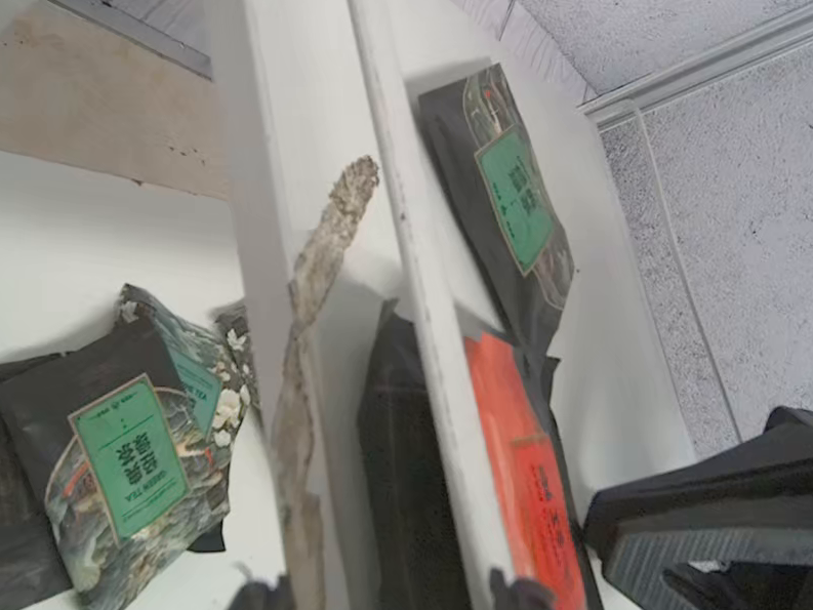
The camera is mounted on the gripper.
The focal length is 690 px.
Would the green label at (120, 425) make it through a 1 cm-wide passage? No
